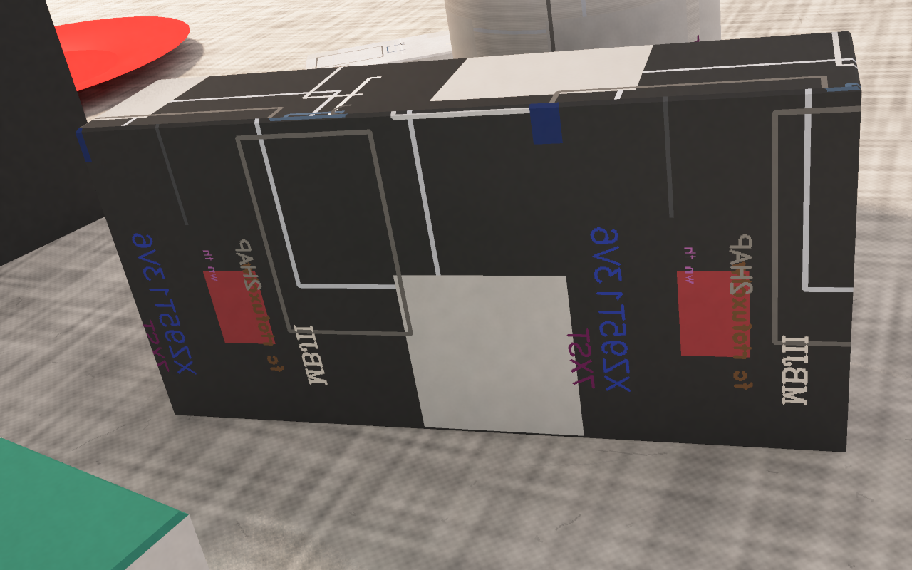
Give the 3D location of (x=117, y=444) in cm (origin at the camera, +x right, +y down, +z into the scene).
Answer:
(-9.6, 4.5, 27.8)

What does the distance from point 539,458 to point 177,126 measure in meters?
0.12

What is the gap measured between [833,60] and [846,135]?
20 millimetres

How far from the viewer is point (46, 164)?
0.41 m

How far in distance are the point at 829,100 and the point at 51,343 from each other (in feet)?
0.87

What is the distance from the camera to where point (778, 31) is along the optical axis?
1.726 feet

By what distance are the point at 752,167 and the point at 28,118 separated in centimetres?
31.3

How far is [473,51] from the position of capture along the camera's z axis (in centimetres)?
30.5

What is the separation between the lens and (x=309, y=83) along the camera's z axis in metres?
0.25

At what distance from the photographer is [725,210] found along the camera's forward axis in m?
0.21

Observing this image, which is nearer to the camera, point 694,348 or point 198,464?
point 694,348

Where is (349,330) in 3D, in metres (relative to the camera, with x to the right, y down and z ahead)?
(-0.027, 0.012, 0.252)

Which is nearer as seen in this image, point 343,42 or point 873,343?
point 873,343

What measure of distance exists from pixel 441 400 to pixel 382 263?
0.04 metres

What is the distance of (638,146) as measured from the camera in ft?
0.67

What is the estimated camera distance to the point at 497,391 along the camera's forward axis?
0.814ft

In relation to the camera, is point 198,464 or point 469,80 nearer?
point 469,80

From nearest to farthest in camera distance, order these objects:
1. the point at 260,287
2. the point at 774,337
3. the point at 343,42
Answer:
the point at 774,337
the point at 260,287
the point at 343,42

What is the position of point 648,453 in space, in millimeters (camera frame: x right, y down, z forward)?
(47, 41, 240)

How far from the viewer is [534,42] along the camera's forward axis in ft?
0.95

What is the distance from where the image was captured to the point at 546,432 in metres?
0.25

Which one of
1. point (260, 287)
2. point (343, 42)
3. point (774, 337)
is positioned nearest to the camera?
point (774, 337)

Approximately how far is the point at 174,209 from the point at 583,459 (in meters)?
0.12
